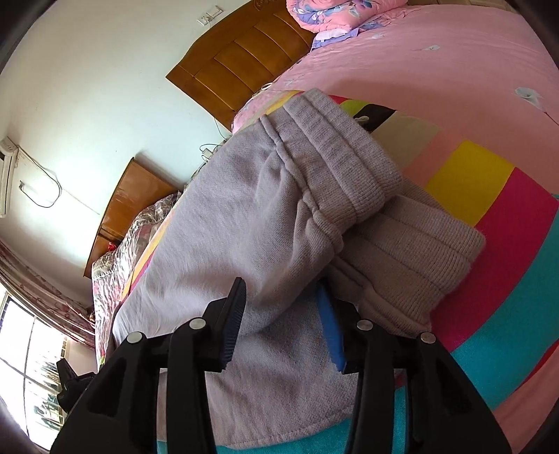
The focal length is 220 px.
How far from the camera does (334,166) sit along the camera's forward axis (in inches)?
4.41

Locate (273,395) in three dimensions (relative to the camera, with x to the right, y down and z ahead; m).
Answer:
(-0.005, 0.096, 0.098)

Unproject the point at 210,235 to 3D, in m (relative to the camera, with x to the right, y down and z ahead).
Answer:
(-0.060, 0.004, 0.175)

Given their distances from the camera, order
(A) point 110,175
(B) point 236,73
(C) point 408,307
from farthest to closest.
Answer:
(A) point 110,175 > (B) point 236,73 > (C) point 408,307

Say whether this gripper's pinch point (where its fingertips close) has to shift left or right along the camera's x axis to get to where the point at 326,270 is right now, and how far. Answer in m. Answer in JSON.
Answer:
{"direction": "right", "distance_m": 0.023}

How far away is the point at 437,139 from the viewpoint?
12.3 centimetres

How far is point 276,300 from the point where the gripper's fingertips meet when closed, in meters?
0.02

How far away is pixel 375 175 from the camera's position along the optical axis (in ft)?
0.33

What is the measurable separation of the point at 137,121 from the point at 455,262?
5.704 ft

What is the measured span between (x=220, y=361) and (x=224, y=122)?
1461 mm

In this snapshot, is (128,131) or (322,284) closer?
(322,284)

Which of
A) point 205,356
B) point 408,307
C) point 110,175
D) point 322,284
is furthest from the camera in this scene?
point 110,175

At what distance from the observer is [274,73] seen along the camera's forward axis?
43.70 inches

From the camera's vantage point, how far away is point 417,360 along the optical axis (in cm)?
5.4

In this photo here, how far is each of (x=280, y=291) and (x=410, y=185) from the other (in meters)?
0.10

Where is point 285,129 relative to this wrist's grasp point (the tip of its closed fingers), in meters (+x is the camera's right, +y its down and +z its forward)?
(0.002, -0.109, 0.014)

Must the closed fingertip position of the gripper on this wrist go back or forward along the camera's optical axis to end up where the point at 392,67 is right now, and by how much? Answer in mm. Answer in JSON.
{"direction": "forward", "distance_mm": 238}

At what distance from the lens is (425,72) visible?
0.925 ft

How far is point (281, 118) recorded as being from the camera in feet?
0.49

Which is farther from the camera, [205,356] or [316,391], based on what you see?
[316,391]

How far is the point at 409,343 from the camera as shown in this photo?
0.07 metres

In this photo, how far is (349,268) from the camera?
109 mm

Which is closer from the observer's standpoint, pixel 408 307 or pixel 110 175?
pixel 408 307

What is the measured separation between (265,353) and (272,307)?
0.03 m

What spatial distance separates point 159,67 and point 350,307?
5.554 feet

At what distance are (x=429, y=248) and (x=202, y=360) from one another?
10.8cm

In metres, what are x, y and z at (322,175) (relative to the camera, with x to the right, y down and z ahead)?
(0.023, -0.031, 0.115)
